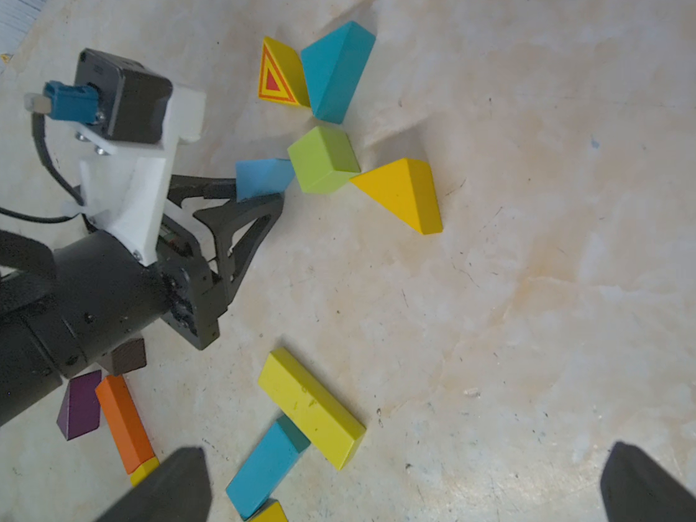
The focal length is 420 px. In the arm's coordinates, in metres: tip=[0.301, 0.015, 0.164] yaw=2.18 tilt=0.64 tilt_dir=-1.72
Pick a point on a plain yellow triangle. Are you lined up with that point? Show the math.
Plain yellow triangle: pixel (402, 194)
Where the gripper would land if lowered straight down: (544, 309)
Error right in the picture: about -0.071 m
Error up in the picture: about 0.057 m
Picture right, in the arm's axes = (cos(yaw), sin(yaw)) = (cos(2.18), sin(2.18)) = (-0.572, 0.820)
Picture up, in the arm's axes = (-sin(yaw), cos(yaw)) = (-0.820, -0.572)
Move = error right * picture right + error up * picture up = -0.071 * (-0.572, 0.820) + 0.057 * (-0.820, -0.572) = (-0.006, -0.091) m
New position = tip + move = (0.301, 0.015) + (-0.006, -0.091) = (0.295, -0.076) m
Length of the move = sqrt((-0.006)^2 + (-0.091)^2) = 0.091 m
Lined up (within 0.02 m)? 0.091 >= 0.02, so no
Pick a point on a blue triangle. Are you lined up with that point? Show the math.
Blue triangle: pixel (263, 178)
Where the gripper would land if lowered straight down: (544, 309)
Error right in the picture: about -0.188 m
Error up in the picture: about 0.068 m
Picture right, in the arm's axes = (cos(yaw), sin(yaw)) = (cos(2.18), sin(2.18)) = (-0.572, 0.820)
Picture up, in the arm's axes = (-sin(yaw), cos(yaw)) = (-0.820, -0.572)
Move = error right * picture right + error up * picture up = -0.188 * (-0.572, 0.820) + 0.068 * (-0.820, -0.572) = (0.052, -0.193) m
New position = tip + move = (0.301, 0.015) + (0.052, -0.193) = (0.353, -0.178) m
Length of the move = sqrt(0.052^2 + (-0.193)^2) = 0.200 m
Lined up (within 0.02 m)? 0.200 >= 0.02, so no
